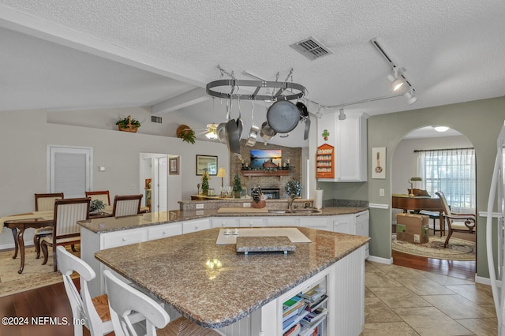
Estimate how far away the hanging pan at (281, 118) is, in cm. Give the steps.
Edges: (266, 116), (300, 116)
Actual size ~ 26.4 cm
Apparent size = 300 - 266 = 34 px
Focal length ~ 270 px
Depth = focal length * actual size / apparent size = 270 * 26.4 / 34 = 209.6 cm
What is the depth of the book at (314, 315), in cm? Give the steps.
Edges: (301, 322), (326, 308)
Actual size ~ 16.8 cm
Apparent size = sqrt((326 - 301)**2 + (322 - 308)**2) = 29 px
Depth = focal length * actual size / apparent size = 270 * 16.8 / 29 = 156.4 cm
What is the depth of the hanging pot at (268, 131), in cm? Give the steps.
Edges: (262, 123), (273, 137)
Actual size ~ 17.8 cm
Apparent size = sqrt((273 - 262)**2 + (137 - 123)**2) = 18 px
Depth = focal length * actual size / apparent size = 270 * 17.8 / 18 = 267.0 cm
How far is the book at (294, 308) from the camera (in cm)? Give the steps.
Edges: (282, 312), (304, 300)
Actual size ~ 13.3 cm
Apparent size = sqrt((304 - 282)**2 + (312 - 300)**2) = 25 px
Depth = focal length * actual size / apparent size = 270 * 13.3 / 25 = 143.6 cm
